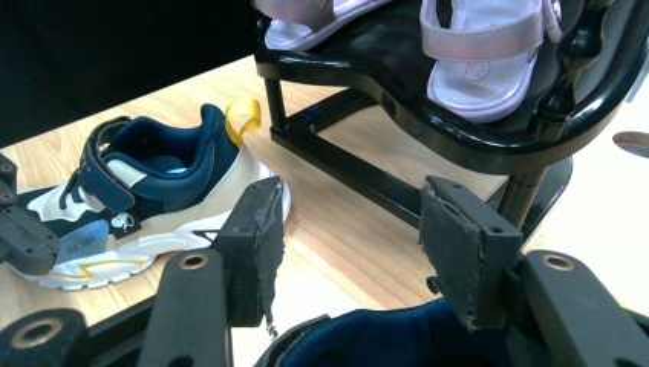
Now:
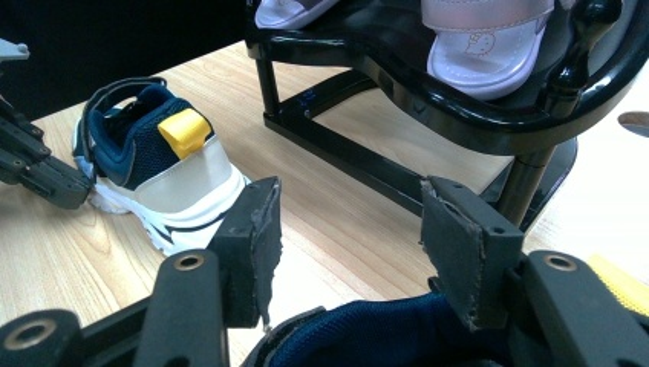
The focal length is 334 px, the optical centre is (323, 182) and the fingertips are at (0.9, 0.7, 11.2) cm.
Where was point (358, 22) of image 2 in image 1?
[363, 45]
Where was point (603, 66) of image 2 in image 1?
[589, 95]
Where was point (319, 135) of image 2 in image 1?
[323, 149]
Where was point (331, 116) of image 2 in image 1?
[335, 132]
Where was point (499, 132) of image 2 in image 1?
[494, 153]
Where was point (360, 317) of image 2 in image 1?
[362, 324]
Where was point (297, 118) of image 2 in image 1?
[303, 133]
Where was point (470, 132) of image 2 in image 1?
[467, 152]
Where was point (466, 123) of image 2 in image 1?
[462, 144]
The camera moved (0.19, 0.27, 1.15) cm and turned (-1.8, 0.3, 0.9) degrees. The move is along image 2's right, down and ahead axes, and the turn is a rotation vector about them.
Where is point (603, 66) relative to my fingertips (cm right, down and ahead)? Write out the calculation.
In image 1: (589, 95)
Lens distortion: small
Corrected for the turn = (589, 95) rotated by (1.8, -0.3, -0.9) degrees = (587, 80)
Disparity in x = 587 - 603 = -16 px
Pixels from centre = 587 - 323 = 264 px
Depth = (focal length × move right - pixels from centre × move ahead) / disparity = (334 × 0.19 - 264 × 1.15) / (-16) = (63.46 - 303.6) / (-16) = -240.14 / (-16) = 15.0 cm
Right of the camera ≈ 12.7 cm
Down from the camera ≈ -5.3 cm
Offset = (right, down, depth) - fingertips = (12.7, -5.3, 15.0) - (0.9, 0.7, 11.2) = (11.8, -6.0, 3.8) cm
If I closed now, would that point be between the fingertips? no
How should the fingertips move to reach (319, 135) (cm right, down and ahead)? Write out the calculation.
In image 1: (323, 149)
Lens distortion: small
Corrected for the turn = (323, 149) rotated by (1.8, -0.3, -0.9) degrees = (321, 138)
Disparity in y = 138 - 135 = 3 px, too small to triangulate
Estimated depth ≈ 32.3 cm
Right of the camera = (x - centre x) × depth / focal length = (319 - 323) × 32.3 / 334 = -0.4 cm
Down from the camera = (y - centre y) × depth / focal length = (135 - 182) × 32.3 / 334 = -4.5 cm
Offset = (right, down, depth) - fingertips = (-0.4, -4.5, 32.3) - (0.9, 0.7, 11.2) = (-1.3, -5.2, 21.1) cm
If I closed now, would that point be between the fingertips? no
